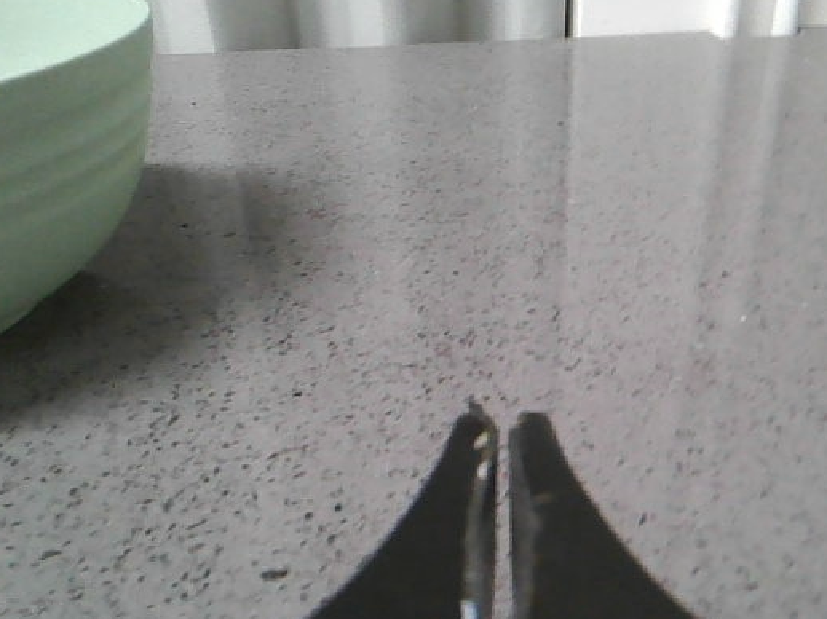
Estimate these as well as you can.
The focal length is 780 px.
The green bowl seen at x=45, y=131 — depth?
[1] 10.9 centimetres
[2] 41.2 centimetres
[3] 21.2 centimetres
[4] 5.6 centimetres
[3]
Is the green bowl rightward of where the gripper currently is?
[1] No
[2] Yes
[1]
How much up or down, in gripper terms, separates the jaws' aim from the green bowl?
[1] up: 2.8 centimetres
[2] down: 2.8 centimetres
[1]
